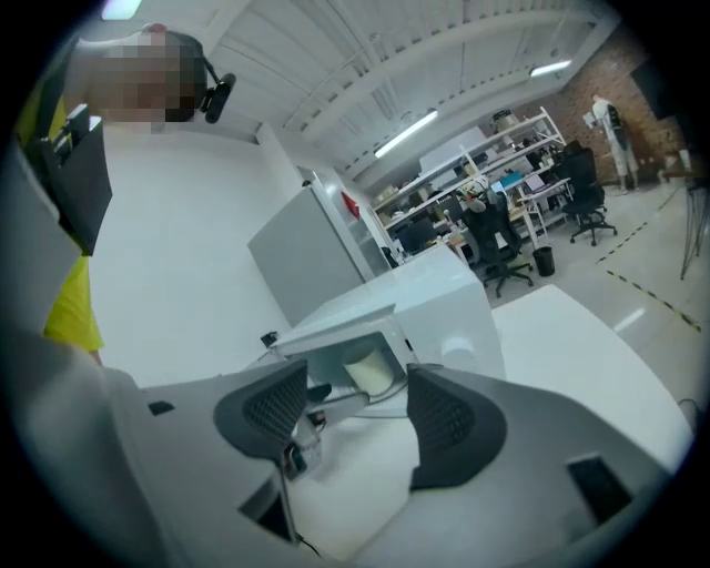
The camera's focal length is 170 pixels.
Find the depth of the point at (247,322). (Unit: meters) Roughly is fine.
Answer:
0.8
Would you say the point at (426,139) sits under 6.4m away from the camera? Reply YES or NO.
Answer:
YES
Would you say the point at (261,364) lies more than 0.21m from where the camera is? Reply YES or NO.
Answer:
YES
